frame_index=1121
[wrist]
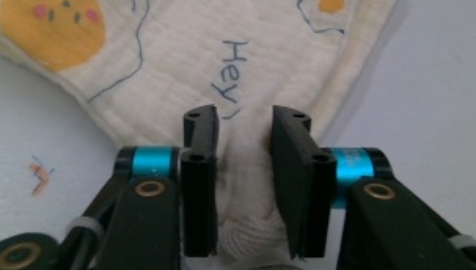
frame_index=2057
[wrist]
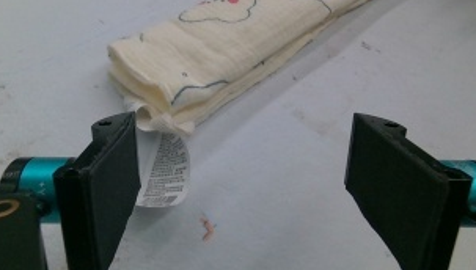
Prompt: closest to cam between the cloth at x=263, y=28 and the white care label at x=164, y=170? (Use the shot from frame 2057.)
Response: The white care label.

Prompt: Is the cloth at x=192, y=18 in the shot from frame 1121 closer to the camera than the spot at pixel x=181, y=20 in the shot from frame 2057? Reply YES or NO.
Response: YES.

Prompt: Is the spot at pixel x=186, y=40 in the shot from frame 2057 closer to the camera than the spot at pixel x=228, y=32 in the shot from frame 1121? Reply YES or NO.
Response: NO.

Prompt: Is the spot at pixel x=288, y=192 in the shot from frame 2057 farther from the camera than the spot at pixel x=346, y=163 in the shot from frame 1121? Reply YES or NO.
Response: YES.

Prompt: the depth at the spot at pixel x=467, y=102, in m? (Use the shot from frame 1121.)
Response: About 0.137 meters.

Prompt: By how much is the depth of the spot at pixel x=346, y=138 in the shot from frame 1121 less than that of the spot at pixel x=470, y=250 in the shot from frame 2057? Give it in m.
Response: 0.060 meters.

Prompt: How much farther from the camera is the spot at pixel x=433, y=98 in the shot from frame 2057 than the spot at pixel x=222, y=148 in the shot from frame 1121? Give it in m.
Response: 0.147 meters.

